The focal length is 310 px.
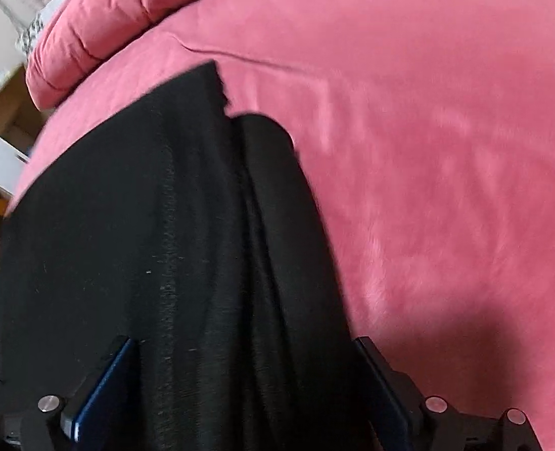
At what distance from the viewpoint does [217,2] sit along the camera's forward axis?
38.7cm

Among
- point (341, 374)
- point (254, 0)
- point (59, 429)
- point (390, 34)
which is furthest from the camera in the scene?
point (254, 0)

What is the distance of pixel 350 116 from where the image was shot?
16.0cm

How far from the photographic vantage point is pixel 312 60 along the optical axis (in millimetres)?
195

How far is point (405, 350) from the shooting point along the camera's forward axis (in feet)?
0.329

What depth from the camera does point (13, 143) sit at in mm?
1544

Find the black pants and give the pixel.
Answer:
(164, 255)

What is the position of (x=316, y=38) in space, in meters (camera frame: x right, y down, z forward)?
(0.034, -0.145, 0.209)

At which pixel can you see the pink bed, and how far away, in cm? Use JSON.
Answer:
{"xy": [472, 204], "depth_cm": 11.2}

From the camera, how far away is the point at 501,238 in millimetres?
102

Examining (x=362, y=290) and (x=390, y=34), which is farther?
(x=390, y=34)

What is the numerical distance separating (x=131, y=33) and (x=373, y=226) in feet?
2.192

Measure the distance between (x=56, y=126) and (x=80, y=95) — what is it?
81 mm

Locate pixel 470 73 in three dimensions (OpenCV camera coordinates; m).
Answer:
(0.114, -0.090, 0.140)

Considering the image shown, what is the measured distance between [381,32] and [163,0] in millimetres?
507

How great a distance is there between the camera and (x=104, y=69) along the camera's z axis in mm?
520

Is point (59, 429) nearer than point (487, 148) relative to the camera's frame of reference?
Yes

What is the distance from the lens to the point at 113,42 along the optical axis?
0.526m

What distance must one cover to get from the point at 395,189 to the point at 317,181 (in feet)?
0.127
